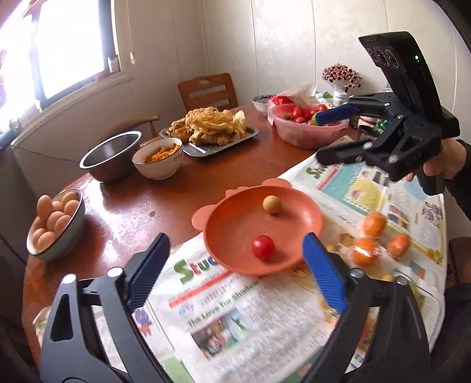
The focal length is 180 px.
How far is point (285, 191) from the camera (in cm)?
26.9
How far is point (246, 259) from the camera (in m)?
0.20
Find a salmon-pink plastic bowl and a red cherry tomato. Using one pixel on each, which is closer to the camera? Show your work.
Salmon-pink plastic bowl: pixel (231, 224), depth ≈ 25.0 cm
Red cherry tomato: pixel (262, 245), depth ≈ 19.6 cm
Comparison: 19.6 < 25.0
Closer: red cherry tomato
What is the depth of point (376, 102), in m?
0.14
